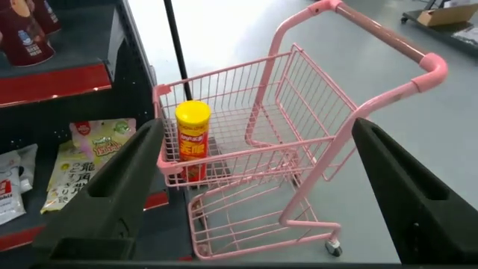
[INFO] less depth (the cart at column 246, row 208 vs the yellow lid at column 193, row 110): yellow lid
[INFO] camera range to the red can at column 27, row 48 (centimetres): 38.2
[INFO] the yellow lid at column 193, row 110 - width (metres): 0.069
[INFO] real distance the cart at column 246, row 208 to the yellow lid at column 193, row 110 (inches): 32.5
